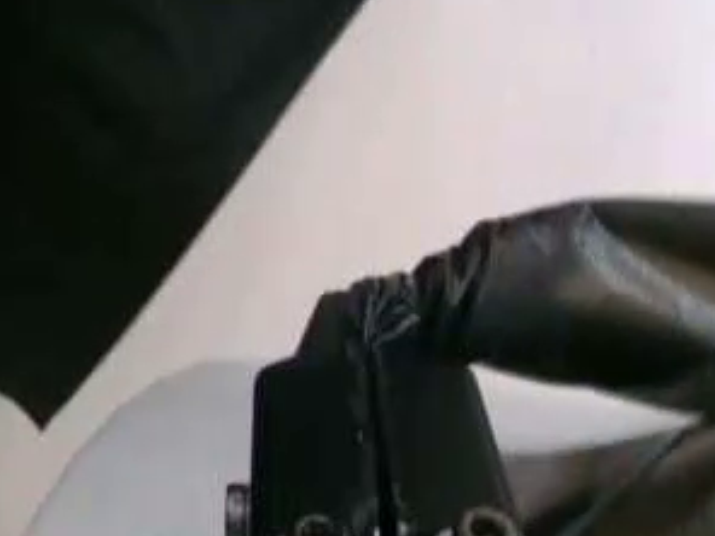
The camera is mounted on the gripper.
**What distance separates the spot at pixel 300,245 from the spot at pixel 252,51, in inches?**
Roughly 8.2 inches.

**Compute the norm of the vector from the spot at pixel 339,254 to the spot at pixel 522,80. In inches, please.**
roughly 6.3 inches

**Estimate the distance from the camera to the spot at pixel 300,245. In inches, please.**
I'd estimate 21.5 inches.

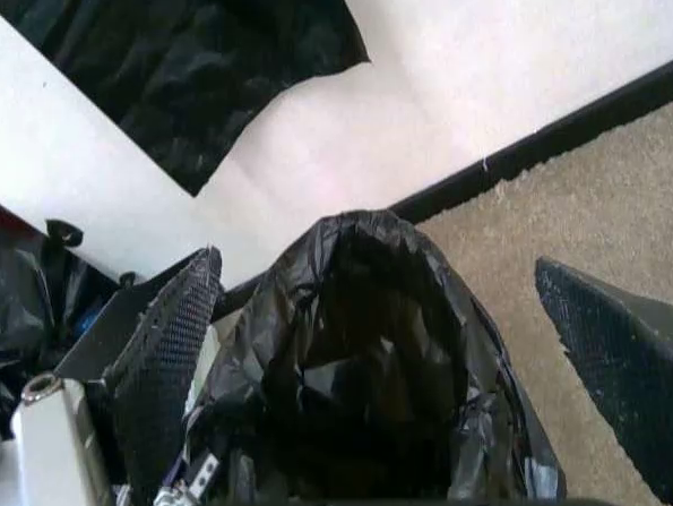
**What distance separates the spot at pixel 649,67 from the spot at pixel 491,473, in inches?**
Roughly 19.5 inches.

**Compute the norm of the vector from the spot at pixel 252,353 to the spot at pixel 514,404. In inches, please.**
roughly 8.5 inches

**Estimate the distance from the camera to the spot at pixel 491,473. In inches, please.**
I'd estimate 8.9 inches.

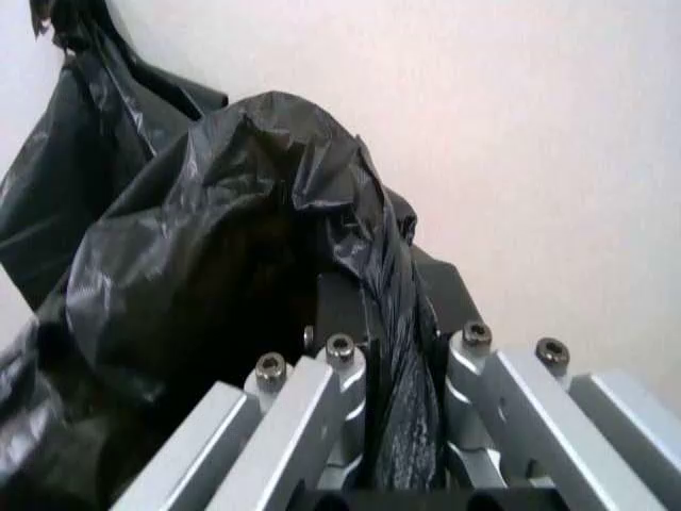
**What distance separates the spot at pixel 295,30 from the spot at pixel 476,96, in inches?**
Roughly 7.9 inches.

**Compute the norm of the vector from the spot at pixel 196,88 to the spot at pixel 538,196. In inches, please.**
roughly 15.5 inches

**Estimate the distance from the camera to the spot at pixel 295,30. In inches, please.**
I'd estimate 14.3 inches.

